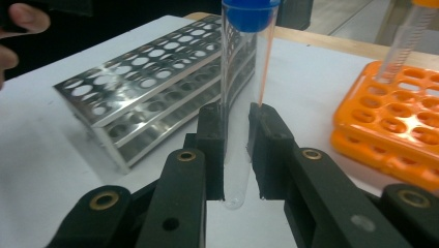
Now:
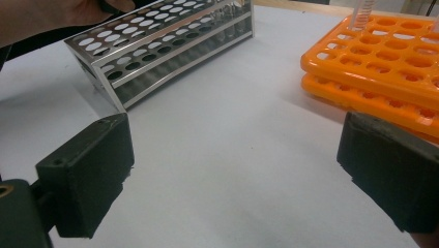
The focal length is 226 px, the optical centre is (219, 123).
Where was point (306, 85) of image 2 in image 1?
[337, 143]
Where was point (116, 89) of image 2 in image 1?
[120, 148]
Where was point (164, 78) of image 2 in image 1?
[172, 126]
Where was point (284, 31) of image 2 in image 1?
[292, 67]
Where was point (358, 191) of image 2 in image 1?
out of view
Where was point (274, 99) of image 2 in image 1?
hidden
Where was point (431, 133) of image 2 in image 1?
out of view
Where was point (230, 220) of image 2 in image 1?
out of view
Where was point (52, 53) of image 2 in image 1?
[31, 83]
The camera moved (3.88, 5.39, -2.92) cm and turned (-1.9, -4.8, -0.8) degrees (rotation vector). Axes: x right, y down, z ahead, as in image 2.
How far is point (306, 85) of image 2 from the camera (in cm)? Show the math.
In image 1: (337, 143)
Lens distortion: small
Corrected for the turn = (337, 143) rotated by (1.9, 4.8, 0.8) degrees = (362, 138)
Shift in x = 362 - 306 = 56 px
Pixels from centre = 362 - 219 = 143 px
Depth = (focal length * move right - pixels from centre * move ahead) / shift = (226 * 3.88 - 143 * (-2.92)) / 56 = (876.88 - (-417.56)) / 56 = 1294.44 / 56 = 23.1 cm
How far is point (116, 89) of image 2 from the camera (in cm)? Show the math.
In image 1: (120, 148)
Lens distortion: small
Corrected for the turn = (120, 148) rotated by (1.9, 4.8, 0.8) degrees = (142, 139)
Shift in y = 139 - 89 = 50 px
Pixels from centre = 139 - 123 = 16 px
Depth = (focal length * move down - pixels from centre * move ahead) / shift = (226 * 5.39 - 16 * (-2.92)) / 50 = (1218.14 - (-46.72)) / 50 = 1264.86 / 50 = 25.3 cm
